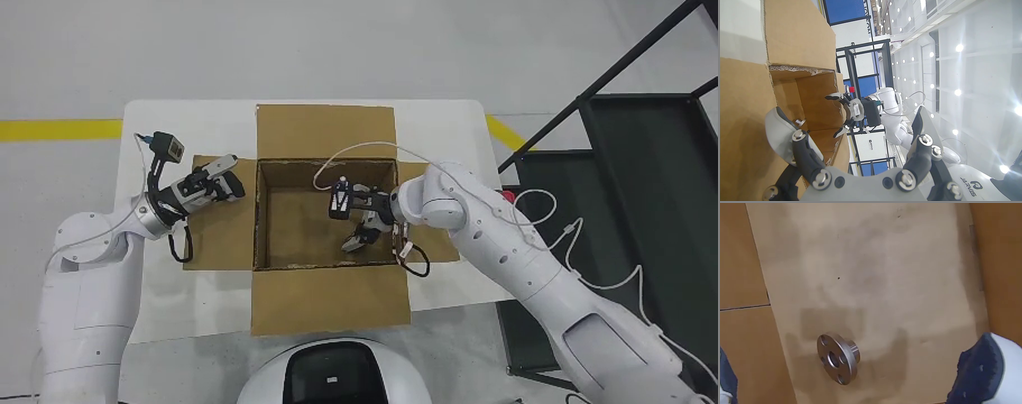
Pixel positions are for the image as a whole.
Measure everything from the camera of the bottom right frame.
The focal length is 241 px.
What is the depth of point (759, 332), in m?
0.228
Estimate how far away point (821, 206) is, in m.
0.240
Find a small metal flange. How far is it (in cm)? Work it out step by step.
Location: (837, 357)
Edges: (829, 334), (852, 381)
Apparent size = √((852 − 829)² + (381 − 334)²) = 52 px
Physical size ≈ 5.0 cm
Depth = focal length × physical size ÷ apparent size = 241 × 5.0 ÷ 52 = 23.2 cm
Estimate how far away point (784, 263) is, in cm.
25.5
